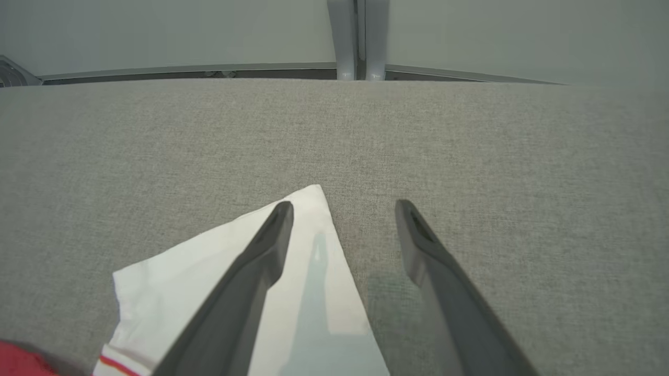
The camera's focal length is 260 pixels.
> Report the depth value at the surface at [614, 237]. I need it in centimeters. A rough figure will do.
About 14 cm
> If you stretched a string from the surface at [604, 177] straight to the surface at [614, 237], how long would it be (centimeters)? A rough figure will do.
About 4 cm
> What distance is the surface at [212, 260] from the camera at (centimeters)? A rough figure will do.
About 15 cm
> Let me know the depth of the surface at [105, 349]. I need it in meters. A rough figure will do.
About 0.14 m
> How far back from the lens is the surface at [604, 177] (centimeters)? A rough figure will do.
About 16 cm
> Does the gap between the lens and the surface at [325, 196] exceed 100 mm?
Yes
